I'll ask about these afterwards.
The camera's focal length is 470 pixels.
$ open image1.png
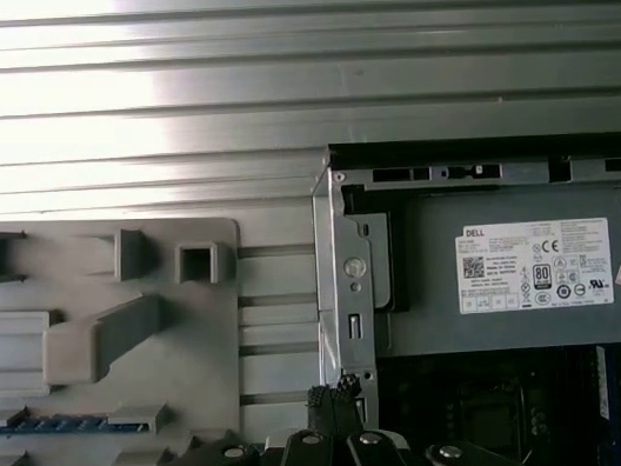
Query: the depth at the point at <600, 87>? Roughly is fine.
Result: 0.39 m.
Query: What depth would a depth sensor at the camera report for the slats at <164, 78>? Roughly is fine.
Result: 0.38 m.
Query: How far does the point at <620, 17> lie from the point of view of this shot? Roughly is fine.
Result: 0.39 m.
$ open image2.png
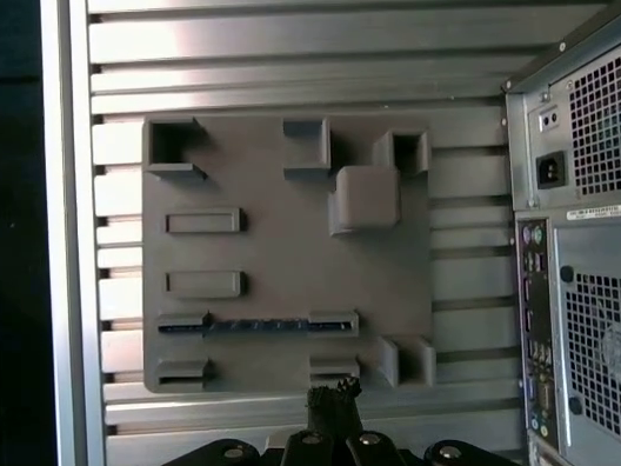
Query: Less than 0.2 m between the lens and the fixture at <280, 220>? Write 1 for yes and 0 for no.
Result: 0
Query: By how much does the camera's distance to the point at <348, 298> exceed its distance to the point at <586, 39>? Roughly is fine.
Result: 0.09 m.
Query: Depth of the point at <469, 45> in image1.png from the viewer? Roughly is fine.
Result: 0.39 m.
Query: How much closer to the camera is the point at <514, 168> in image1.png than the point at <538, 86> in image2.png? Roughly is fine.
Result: 0.12 m.
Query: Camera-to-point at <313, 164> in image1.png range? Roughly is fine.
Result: 0.38 m.
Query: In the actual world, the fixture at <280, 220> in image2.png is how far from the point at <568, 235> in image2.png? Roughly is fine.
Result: 0.19 m.
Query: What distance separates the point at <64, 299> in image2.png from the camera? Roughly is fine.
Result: 0.35 m.
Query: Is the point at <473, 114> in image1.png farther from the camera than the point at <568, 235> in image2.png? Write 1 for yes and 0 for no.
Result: 1
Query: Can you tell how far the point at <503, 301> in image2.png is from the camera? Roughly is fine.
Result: 0.37 m.
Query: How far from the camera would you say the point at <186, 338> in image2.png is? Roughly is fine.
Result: 0.35 m.
